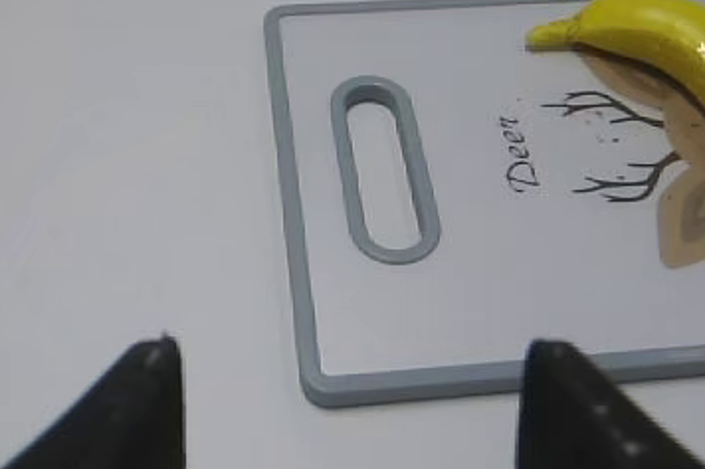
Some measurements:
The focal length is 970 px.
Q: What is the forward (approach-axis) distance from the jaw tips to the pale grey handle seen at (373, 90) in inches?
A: 14.4 inches
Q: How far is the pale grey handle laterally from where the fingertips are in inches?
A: right by 0.7 inches
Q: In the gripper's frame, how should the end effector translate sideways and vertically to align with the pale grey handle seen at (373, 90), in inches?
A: right by 0.7 inches, then down by 2.6 inches
